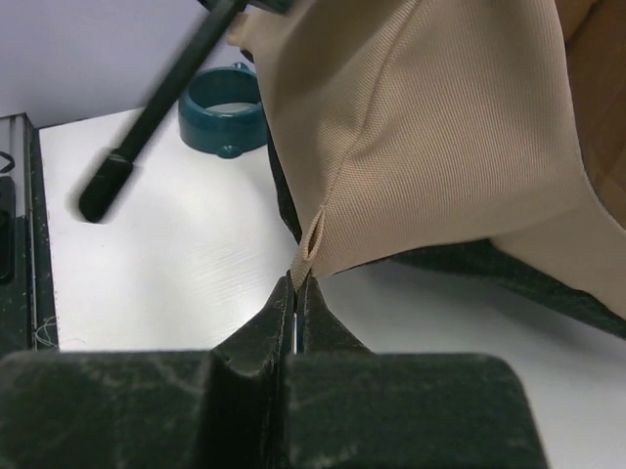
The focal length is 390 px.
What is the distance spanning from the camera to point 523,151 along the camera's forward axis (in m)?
0.145

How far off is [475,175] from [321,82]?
7.3 centimetres

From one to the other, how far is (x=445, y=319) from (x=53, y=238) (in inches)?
17.81

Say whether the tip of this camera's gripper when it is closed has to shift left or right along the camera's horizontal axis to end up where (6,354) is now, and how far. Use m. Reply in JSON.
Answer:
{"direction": "left", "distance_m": 0.277}

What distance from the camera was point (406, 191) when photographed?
0.139 meters

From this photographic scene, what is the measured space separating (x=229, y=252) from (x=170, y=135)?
0.281 meters

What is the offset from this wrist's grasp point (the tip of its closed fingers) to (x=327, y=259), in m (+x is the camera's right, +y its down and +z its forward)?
(0.010, -0.011, -0.010)

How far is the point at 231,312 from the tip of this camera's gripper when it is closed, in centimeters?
25.5

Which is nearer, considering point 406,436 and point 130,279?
point 406,436

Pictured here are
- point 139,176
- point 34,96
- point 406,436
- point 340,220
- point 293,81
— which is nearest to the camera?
point 406,436

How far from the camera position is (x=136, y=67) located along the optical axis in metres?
0.685

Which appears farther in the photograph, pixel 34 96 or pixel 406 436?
pixel 34 96

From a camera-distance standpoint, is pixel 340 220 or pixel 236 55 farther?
pixel 236 55

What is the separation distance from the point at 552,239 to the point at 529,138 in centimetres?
6.8

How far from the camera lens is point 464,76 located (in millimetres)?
133

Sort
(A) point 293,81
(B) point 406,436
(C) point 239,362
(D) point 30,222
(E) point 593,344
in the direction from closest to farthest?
(B) point 406,436, (C) point 239,362, (A) point 293,81, (E) point 593,344, (D) point 30,222

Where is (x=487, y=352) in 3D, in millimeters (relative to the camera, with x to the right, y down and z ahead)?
(161, 108, 358)

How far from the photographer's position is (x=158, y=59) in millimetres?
693

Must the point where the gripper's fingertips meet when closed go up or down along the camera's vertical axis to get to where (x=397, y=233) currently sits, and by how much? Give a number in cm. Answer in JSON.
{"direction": "up", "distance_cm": 2.1}

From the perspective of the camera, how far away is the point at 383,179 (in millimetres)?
137

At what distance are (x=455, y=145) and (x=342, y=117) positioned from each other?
0.140 ft

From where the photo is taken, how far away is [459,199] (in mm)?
146

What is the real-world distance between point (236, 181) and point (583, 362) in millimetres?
444

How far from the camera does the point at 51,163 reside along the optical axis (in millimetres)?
553

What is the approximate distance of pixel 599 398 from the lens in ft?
1.081

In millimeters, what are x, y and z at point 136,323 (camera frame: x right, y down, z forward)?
(-175, 86, 374)

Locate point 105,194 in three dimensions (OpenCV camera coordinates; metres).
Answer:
(-0.045, -0.009, 0.081)
